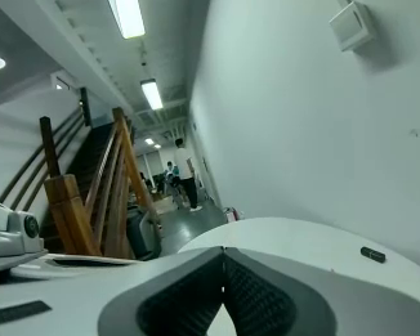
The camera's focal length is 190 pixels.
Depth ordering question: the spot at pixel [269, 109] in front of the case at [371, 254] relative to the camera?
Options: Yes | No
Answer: No
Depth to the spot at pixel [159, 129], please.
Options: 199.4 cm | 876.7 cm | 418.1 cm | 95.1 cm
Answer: 418.1 cm
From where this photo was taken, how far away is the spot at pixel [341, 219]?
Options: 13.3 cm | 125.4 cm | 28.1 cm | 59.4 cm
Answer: 59.4 cm
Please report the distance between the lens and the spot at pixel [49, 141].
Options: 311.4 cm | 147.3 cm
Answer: 311.4 cm
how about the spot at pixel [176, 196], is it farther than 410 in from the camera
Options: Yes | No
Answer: No
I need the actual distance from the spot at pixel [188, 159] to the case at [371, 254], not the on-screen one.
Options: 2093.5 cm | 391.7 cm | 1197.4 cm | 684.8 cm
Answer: 391.7 cm
